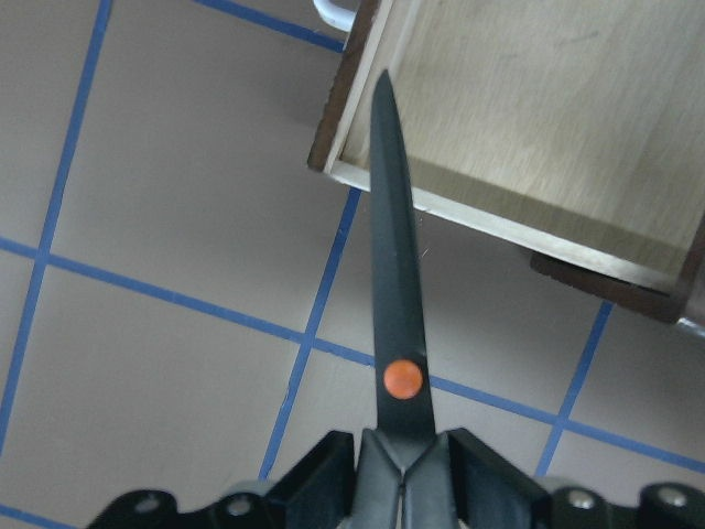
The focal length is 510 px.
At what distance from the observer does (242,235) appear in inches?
17.18

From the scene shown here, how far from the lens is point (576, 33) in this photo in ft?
0.972

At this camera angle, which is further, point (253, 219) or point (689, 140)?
point (253, 219)

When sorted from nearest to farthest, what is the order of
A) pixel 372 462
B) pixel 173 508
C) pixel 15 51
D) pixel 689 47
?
1. pixel 173 508
2. pixel 372 462
3. pixel 689 47
4. pixel 15 51

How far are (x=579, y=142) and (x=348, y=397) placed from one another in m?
0.282

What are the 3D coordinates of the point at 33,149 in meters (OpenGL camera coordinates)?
(-0.272, 0.096, -0.427)

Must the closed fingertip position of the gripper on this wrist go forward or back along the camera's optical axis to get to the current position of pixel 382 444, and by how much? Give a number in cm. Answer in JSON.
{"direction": "back", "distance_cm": 1.8}

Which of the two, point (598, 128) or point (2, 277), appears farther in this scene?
point (2, 277)

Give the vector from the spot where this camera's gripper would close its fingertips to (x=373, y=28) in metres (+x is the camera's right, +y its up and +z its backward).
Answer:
(-0.004, 0.174, -0.089)

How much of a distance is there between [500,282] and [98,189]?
0.353m

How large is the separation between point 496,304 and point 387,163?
31.0cm

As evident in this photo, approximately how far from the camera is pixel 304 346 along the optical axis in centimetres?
45.0

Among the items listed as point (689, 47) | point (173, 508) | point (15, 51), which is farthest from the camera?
point (15, 51)

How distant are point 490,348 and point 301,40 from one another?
30.7 cm

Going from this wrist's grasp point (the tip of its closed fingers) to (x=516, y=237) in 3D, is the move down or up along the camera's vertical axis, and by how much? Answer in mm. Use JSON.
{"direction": "up", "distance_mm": 72}

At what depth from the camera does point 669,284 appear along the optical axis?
0.259m

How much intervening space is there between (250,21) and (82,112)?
6.28 inches

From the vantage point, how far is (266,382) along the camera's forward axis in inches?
17.88

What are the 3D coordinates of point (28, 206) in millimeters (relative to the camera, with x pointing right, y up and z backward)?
(-281, 49, -433)

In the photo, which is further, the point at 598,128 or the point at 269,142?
the point at 269,142

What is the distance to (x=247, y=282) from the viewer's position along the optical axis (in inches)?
17.40

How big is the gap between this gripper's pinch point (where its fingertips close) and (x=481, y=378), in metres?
0.312

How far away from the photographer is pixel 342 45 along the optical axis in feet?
1.363

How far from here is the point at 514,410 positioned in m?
0.457

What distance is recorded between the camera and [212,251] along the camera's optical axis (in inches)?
17.26

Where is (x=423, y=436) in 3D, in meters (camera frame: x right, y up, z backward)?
(0.019, -0.049, -0.143)

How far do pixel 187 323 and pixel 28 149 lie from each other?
0.647ft
